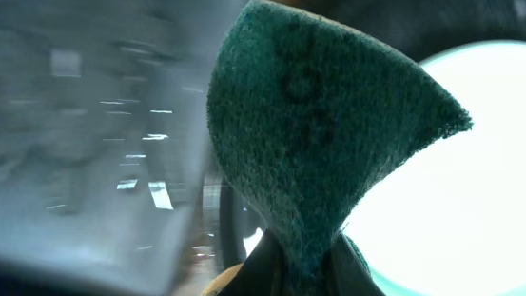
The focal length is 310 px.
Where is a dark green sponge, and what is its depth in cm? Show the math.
Position in the image: (315, 134)
Edges: (242, 195), (380, 42)
Span in pixels = √((380 - 242)² + (195 - 42)²) = 206 px
True span ≈ 5.1 cm
Distance from the camera = focal length · true span / span in pixels = 310 · 5.1 / 206 = 7.7 cm
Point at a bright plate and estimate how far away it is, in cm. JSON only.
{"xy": [491, 163], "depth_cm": 19.7}
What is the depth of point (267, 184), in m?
0.074
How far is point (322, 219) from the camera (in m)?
0.071
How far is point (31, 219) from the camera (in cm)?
19.5
